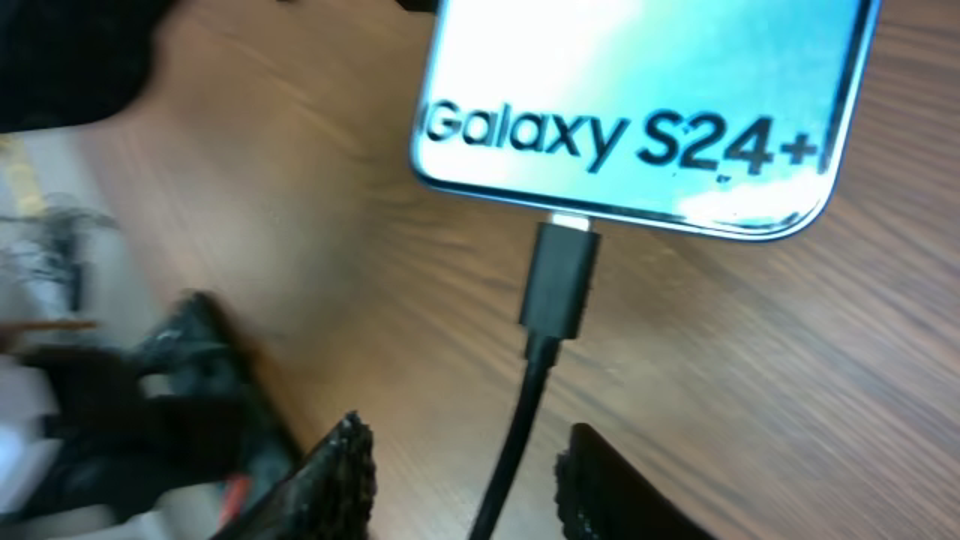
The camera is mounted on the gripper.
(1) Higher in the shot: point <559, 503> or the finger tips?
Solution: In the shot, the finger tips appear higher than point <559, 503>.
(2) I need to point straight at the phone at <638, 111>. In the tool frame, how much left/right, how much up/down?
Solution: It's 26 millimetres to the right and 62 millimetres up in the gripper's frame.
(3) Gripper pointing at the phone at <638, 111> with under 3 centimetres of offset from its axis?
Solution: no
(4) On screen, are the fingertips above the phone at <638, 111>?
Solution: No.
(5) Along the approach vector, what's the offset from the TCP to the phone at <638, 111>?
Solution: About 10 millimetres along the axis.
